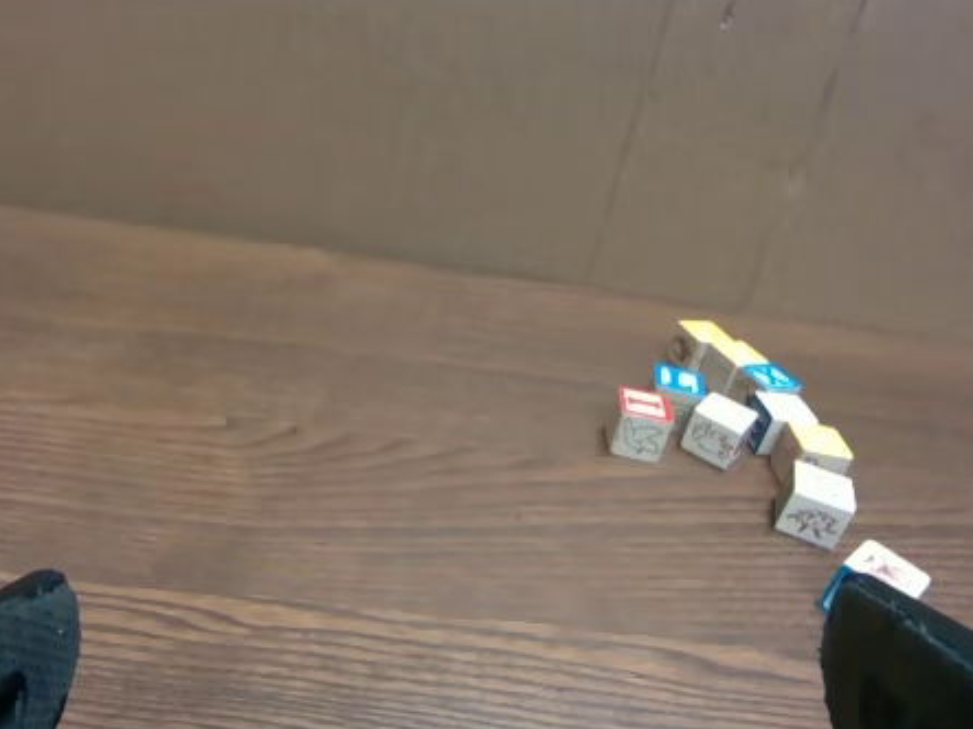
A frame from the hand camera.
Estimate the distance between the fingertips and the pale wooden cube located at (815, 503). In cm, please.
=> Roughly 33.6 centimeters.
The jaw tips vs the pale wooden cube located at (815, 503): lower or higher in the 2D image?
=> Lower.
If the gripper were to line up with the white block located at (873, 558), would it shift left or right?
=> Right.
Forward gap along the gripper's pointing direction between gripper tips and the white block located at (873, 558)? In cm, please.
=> Roughly 18.4 centimeters.
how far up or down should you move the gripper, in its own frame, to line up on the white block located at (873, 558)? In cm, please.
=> 15.6 centimeters down.
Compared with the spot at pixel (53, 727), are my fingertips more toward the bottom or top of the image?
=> Top.
